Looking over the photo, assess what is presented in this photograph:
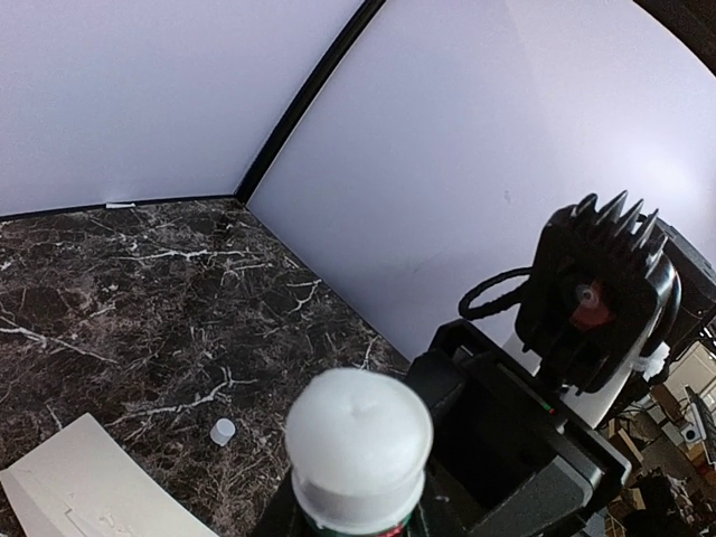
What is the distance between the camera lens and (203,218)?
740 millimetres

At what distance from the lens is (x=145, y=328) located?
450 mm

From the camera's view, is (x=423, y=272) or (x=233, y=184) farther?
(x=233, y=184)

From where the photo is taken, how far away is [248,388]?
0.487 meters

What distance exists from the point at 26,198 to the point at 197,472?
469 millimetres

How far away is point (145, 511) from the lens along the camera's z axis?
0.907 feet

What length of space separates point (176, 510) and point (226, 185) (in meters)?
0.755

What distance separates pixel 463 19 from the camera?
68.4 cm

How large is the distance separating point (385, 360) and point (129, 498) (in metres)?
0.548

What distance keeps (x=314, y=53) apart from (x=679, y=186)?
843 mm

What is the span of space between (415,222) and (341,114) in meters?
0.302

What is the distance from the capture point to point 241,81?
670 millimetres

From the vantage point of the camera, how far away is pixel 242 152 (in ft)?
2.794

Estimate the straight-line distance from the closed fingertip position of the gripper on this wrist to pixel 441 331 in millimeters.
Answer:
88

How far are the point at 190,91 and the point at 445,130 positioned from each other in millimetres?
509

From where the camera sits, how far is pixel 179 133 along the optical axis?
642 mm

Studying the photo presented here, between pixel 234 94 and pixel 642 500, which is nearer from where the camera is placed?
pixel 234 94

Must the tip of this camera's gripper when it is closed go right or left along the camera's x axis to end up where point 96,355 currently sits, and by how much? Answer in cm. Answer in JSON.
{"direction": "left", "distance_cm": 29.2}

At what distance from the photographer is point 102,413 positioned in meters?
0.326

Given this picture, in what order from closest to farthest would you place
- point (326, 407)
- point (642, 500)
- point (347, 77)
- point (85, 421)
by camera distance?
point (326, 407) → point (85, 421) → point (347, 77) → point (642, 500)

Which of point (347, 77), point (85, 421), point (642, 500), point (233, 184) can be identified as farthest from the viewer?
point (642, 500)

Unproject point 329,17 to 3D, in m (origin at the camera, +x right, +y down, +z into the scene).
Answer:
(-0.042, -0.548, 0.710)

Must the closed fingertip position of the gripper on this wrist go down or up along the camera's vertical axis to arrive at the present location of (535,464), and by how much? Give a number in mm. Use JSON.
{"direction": "down", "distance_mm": 18}

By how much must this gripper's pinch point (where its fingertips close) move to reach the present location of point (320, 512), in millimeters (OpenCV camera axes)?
(-7, -15, -39)

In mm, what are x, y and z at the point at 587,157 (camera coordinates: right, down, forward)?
(477, -225, 643)

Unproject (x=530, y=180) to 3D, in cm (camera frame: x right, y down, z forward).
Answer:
(36.7, -18.0, 70.1)

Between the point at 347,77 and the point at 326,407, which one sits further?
the point at 347,77
